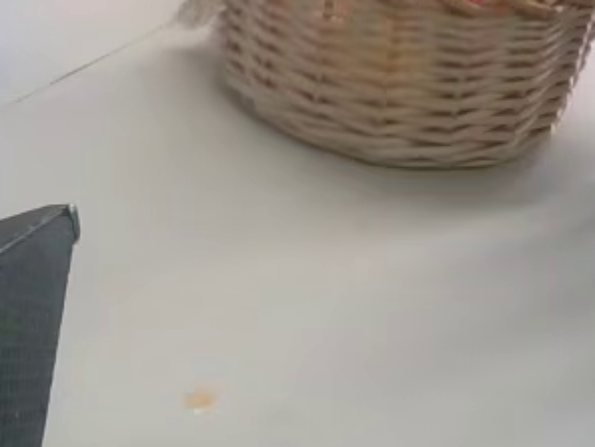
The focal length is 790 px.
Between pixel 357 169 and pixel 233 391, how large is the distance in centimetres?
14.5

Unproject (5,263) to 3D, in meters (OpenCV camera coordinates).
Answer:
(-0.029, 0.004, 0.076)

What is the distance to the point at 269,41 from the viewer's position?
1.163ft

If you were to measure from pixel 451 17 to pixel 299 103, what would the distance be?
8.1 centimetres

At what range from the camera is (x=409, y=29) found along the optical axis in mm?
325

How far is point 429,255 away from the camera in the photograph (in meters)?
0.327

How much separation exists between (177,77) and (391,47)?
0.134 meters

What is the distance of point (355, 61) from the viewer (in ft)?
1.114

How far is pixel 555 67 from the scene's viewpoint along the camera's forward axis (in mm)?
362

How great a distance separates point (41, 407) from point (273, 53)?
0.290 meters

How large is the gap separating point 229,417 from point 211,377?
0.017 meters

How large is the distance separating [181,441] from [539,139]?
254 millimetres

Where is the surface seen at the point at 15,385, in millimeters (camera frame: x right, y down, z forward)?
(-28, 16, 77)

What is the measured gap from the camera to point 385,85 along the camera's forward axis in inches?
13.54

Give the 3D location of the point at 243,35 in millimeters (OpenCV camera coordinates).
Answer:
(-26, -89, 367)

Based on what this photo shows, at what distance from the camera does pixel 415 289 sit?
31.1cm

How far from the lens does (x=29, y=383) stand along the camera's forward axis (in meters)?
0.081

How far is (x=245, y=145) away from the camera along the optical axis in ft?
1.214
